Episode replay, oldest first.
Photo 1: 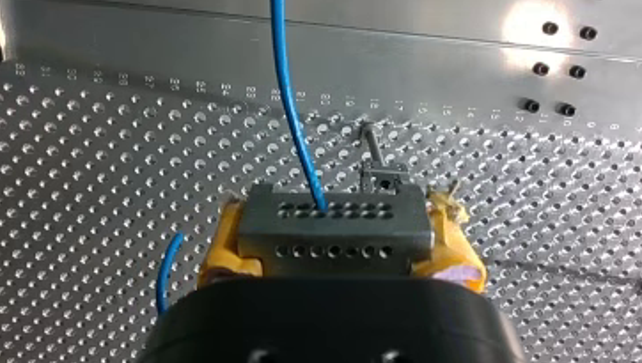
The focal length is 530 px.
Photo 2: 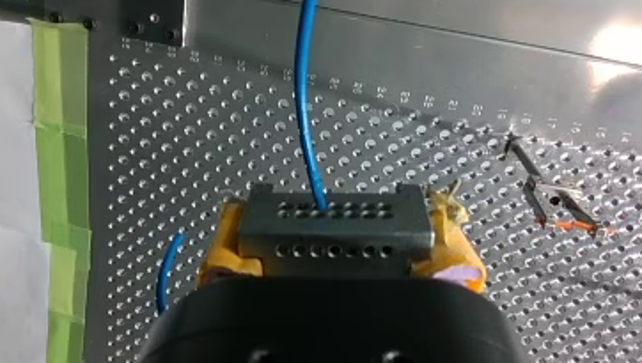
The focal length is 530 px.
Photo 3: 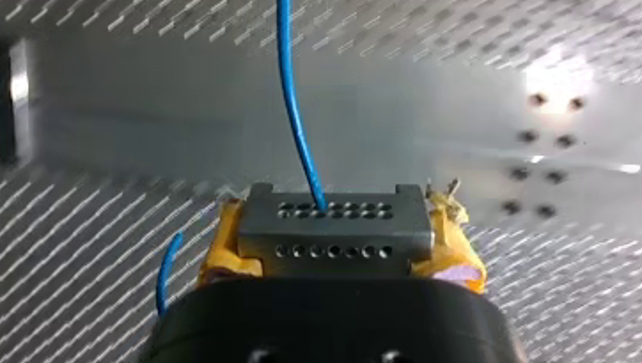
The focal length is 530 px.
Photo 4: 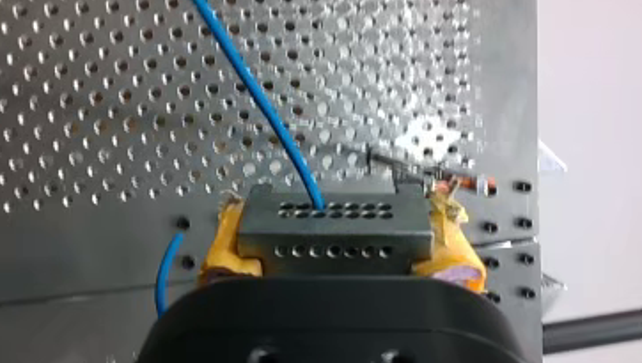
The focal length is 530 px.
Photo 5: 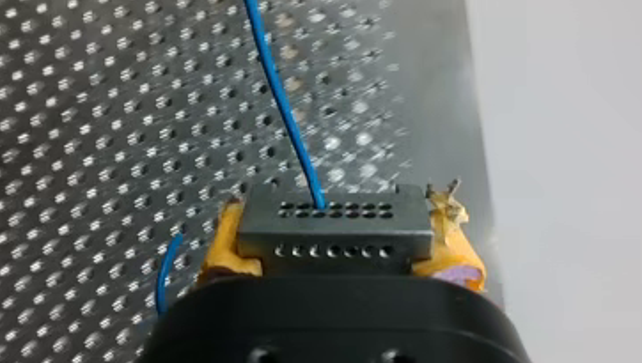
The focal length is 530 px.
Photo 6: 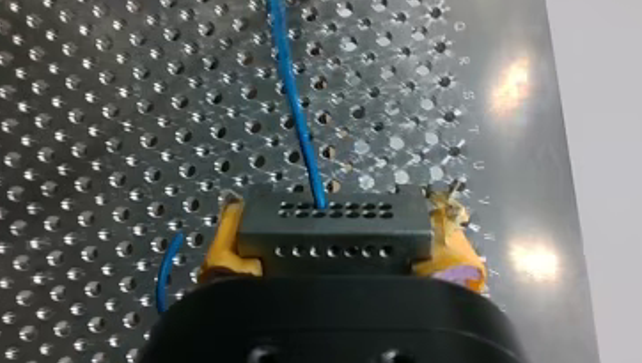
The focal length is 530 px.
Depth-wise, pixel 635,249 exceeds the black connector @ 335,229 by 7.0 inches.
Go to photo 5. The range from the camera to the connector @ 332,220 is 4.7 inches.
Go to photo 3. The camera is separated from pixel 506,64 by 16.3 inches.
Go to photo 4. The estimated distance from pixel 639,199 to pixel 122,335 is 17.7 inches.
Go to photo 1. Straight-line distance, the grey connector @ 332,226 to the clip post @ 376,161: 9.5 inches.
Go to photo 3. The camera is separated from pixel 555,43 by 16.0 inches.
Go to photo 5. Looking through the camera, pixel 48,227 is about 13.2 inches away.
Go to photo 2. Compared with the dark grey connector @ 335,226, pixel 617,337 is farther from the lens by 14.5 inches.
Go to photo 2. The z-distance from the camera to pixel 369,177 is 18.3 inches.
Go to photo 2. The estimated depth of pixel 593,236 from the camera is 17.8 inches.
